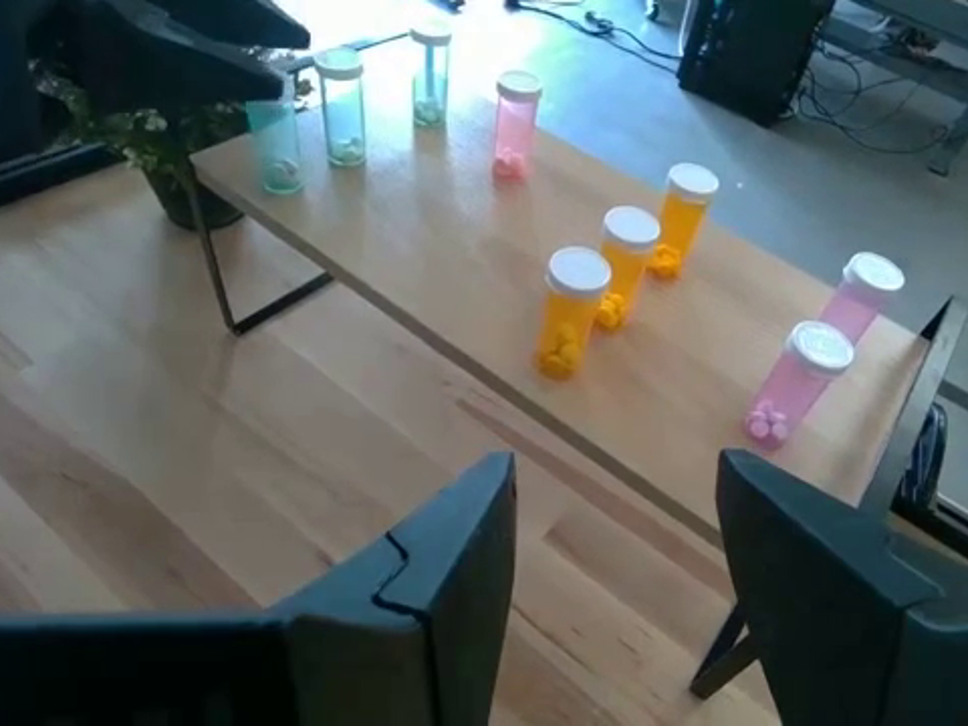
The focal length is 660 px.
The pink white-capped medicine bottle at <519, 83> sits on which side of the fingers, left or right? left
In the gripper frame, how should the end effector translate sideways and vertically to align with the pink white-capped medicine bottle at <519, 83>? 3.7 centimeters to the left / 7.5 centimeters up
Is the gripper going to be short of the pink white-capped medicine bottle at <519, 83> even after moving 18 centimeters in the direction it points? yes
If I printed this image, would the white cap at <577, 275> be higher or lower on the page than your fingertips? higher
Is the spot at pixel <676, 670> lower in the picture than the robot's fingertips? yes
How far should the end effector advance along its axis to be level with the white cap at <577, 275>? approximately 17.1 centimeters
